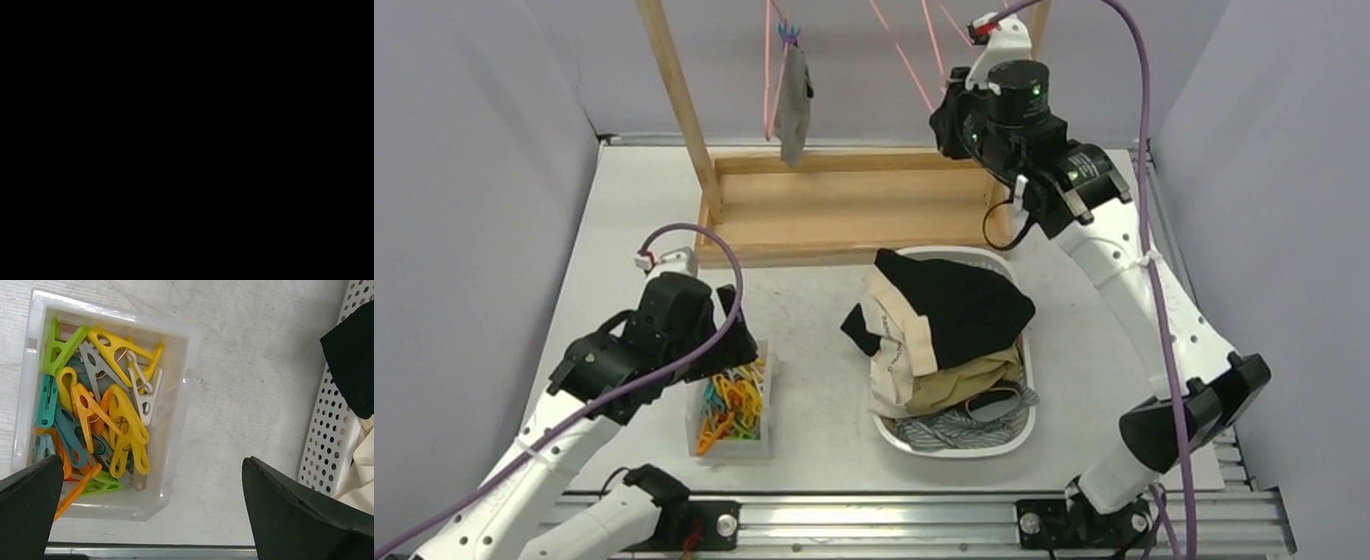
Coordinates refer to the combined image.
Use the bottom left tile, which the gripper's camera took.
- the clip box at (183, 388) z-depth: 245 mm
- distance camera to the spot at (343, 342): 272 mm
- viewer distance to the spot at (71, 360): 265 mm
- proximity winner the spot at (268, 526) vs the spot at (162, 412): the spot at (268, 526)
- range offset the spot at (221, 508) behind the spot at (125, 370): 87 mm
